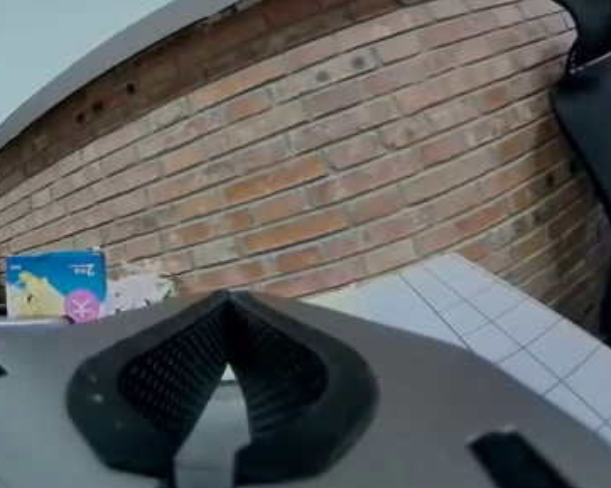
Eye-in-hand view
closer one (the carton at (56, 284), the surface at (75, 98))	the carton at (56, 284)
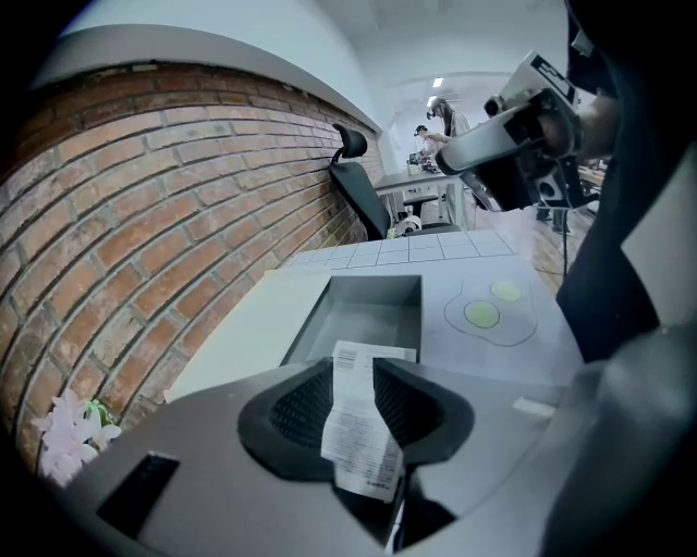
closer one (the bandage box at (357, 430), the surface at (286, 225))	the bandage box at (357, 430)
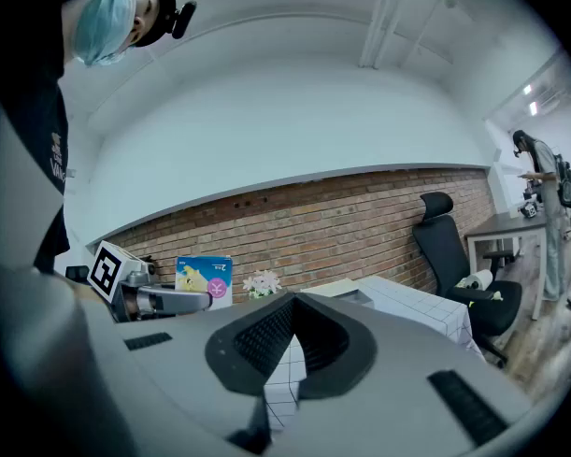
closer one (the surface at (338, 183), the bandage box at (206, 276))	the bandage box at (206, 276)
